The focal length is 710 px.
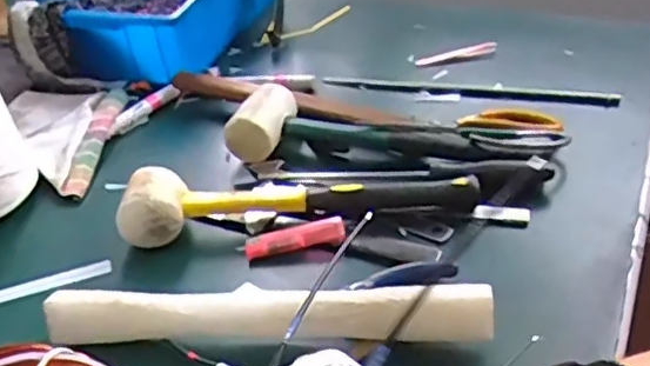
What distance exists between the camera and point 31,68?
0.806 metres

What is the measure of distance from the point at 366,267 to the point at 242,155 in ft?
0.607

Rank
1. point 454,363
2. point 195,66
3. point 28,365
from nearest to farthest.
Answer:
point 28,365 → point 454,363 → point 195,66

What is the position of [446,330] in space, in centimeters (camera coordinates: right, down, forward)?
(7.8, 9.5, 45.1)

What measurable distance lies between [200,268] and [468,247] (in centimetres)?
21.1

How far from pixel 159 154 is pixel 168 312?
261mm

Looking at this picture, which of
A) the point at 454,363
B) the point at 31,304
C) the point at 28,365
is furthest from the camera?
the point at 31,304

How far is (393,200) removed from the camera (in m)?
0.576

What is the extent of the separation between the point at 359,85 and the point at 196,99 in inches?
6.91

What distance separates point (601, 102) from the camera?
2.361ft

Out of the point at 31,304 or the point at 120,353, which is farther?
the point at 31,304

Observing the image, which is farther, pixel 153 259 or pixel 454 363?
pixel 153 259

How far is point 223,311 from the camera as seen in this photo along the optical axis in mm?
477

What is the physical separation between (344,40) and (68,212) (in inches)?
17.39

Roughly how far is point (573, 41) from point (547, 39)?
0.029 metres

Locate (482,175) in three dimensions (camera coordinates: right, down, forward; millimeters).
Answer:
(132, -6, 591)

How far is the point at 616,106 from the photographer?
71.5cm

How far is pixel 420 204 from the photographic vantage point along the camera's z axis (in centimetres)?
57.6

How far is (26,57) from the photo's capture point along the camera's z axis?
80.6cm

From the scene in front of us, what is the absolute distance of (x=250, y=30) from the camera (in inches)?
36.88

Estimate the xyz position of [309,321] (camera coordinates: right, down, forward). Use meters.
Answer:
(-0.010, 0.090, 0.461)

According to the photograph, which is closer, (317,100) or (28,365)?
(28,365)

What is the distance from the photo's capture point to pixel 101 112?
2.416ft
